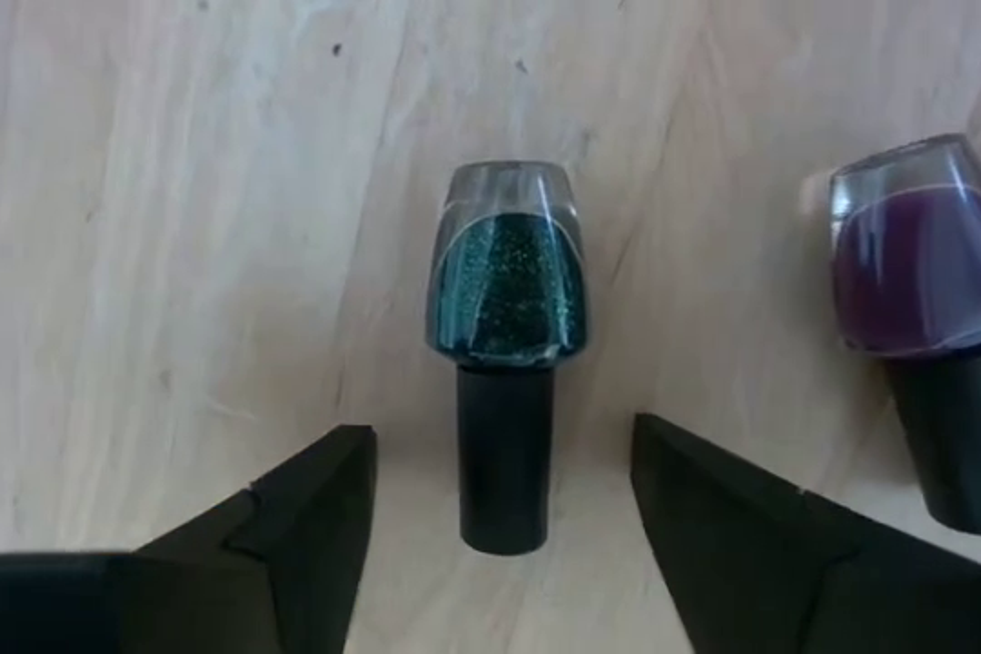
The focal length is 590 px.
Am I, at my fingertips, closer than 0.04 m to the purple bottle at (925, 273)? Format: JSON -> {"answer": false}
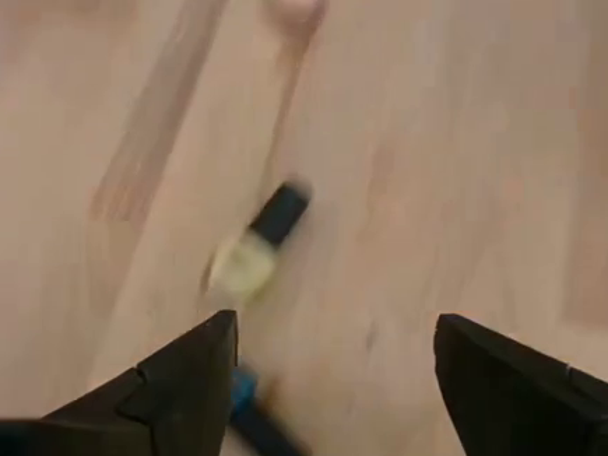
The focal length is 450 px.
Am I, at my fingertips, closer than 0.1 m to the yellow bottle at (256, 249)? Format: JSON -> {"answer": true}
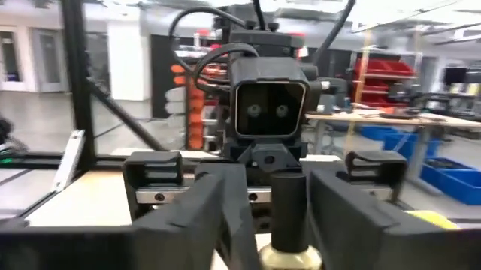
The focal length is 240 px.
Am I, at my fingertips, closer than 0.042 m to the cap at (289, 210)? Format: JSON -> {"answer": true}
